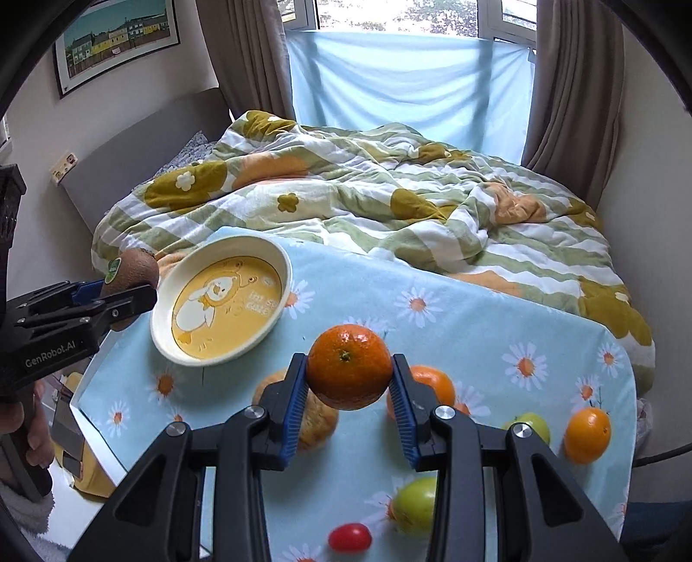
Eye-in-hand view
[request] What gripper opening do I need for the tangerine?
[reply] 1.3in
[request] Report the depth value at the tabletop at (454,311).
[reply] 11.4in
